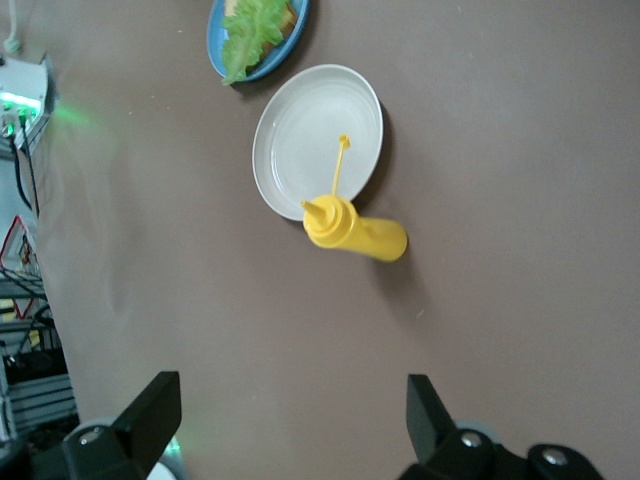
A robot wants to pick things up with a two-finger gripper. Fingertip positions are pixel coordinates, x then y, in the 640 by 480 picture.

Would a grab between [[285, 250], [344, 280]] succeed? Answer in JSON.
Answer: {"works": false, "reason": "misses"}

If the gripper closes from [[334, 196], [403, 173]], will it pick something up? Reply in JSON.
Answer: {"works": false, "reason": "misses"}

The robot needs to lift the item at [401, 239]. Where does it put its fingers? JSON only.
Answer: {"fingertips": [[315, 180], [338, 265]]}

